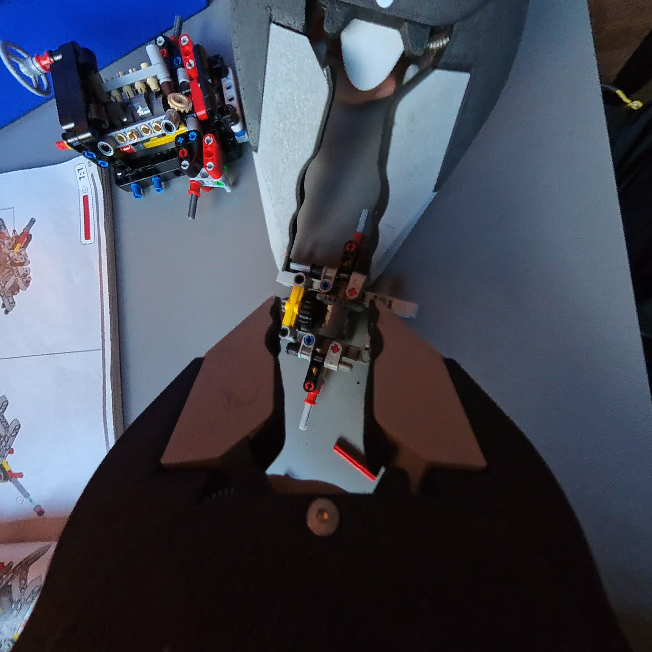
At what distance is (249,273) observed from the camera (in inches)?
7.19

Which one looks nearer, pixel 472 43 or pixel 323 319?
pixel 472 43

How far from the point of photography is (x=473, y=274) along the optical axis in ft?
0.563

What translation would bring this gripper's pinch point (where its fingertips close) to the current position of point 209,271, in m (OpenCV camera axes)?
(-0.079, -0.022, 0.033)

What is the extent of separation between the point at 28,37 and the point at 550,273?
35.0 cm

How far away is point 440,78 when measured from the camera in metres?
0.100

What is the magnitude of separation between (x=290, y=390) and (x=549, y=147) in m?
0.225

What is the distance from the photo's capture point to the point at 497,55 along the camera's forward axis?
0.096 metres

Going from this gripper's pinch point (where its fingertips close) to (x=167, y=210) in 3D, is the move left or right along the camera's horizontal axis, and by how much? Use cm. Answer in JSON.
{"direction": "left", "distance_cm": 10.9}

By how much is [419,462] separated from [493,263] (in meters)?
0.154

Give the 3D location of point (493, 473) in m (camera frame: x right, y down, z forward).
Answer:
(0.037, 0.033, 0.060)

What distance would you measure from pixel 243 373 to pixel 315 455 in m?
0.112

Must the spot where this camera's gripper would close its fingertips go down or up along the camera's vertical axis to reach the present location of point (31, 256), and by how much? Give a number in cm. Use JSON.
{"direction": "up", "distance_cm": 3.3}

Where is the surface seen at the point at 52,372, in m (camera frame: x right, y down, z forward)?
(-0.185, 0.031, 0.185)

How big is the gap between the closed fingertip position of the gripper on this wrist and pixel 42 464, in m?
0.219

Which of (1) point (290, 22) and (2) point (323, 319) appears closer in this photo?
(1) point (290, 22)

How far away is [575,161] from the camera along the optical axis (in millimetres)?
170

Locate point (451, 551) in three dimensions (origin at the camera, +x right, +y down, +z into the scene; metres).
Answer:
(0.021, 0.038, 0.046)

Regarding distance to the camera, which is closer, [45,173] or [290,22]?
[290,22]

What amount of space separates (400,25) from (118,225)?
20.0 centimetres

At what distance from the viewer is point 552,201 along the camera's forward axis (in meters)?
0.170

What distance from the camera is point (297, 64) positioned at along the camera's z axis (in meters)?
0.101

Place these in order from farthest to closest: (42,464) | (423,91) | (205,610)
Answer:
1. (42,464)
2. (423,91)
3. (205,610)

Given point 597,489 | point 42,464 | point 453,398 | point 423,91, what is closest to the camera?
point 453,398

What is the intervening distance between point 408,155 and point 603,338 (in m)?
0.161

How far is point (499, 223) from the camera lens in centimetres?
17.2

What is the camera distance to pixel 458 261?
17.3 centimetres
